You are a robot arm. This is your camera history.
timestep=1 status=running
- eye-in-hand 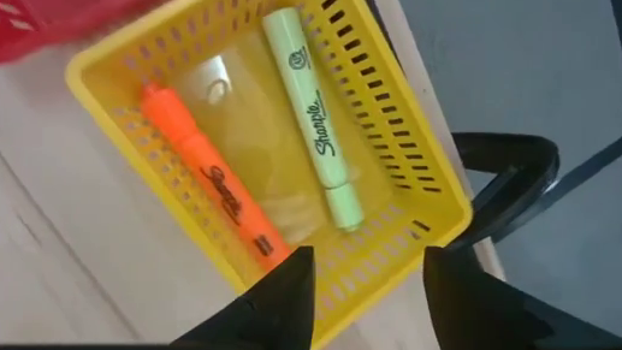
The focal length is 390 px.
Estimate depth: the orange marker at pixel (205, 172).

About 19.1 cm.

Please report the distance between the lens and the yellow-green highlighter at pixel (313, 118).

About 20.5 cm.

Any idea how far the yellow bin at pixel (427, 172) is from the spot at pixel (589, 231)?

About 163.2 cm.

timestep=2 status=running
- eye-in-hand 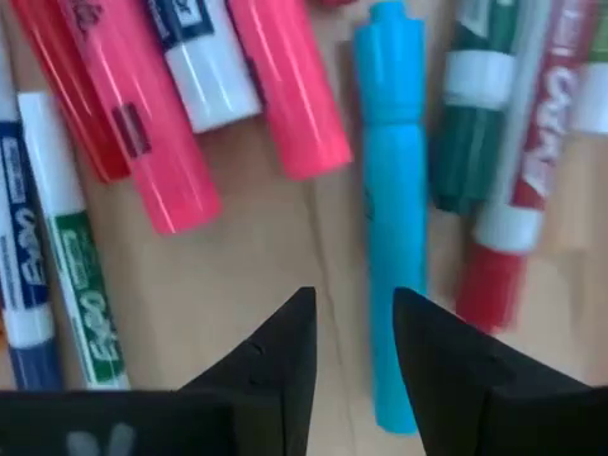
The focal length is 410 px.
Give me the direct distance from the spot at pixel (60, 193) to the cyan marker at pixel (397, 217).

About 8.6 cm.

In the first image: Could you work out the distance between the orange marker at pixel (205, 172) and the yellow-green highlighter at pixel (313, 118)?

About 6.1 cm.

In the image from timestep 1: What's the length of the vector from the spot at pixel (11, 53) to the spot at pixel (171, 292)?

About 13.3 cm.

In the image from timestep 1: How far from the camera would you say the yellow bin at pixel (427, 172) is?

About 19.6 cm.

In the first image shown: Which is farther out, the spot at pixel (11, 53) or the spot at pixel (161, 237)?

The spot at pixel (161, 237).

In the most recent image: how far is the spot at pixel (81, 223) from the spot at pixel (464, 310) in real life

About 11.1 cm.

